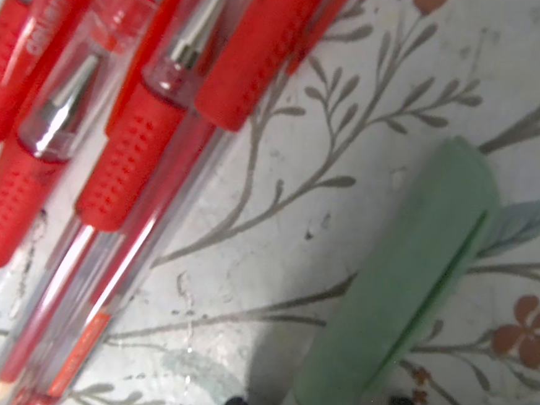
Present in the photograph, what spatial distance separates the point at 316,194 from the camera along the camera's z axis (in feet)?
0.284

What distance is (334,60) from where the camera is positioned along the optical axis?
0.080 m

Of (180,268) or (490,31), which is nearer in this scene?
(490,31)

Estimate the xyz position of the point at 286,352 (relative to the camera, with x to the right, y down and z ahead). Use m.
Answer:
(0.004, 0.032, 0.097)

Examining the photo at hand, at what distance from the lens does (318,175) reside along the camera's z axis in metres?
0.086

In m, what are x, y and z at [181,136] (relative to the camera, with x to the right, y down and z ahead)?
(-0.016, -0.012, 0.083)

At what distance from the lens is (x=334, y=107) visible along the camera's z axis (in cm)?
8.2

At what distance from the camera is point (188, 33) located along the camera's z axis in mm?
78

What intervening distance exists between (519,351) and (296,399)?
1.95 inches

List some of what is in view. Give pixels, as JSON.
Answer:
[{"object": "capped pale green pen", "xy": [391, 286]}]

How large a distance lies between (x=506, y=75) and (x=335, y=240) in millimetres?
45

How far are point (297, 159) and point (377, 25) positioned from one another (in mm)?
29

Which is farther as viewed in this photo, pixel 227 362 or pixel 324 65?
pixel 227 362

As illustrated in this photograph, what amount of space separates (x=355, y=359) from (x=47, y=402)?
7.4 cm

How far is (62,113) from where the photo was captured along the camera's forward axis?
8.8 cm

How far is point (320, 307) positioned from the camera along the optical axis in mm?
92

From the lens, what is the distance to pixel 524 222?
0.077 m
